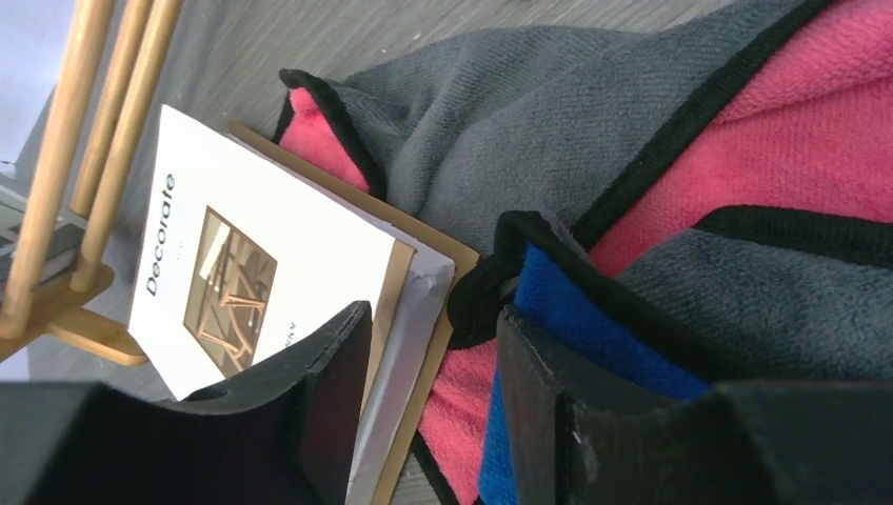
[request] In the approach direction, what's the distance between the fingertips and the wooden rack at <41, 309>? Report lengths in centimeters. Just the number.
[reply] 10.4
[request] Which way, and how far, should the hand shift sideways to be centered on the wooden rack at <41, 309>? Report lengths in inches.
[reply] 11.5 to the left
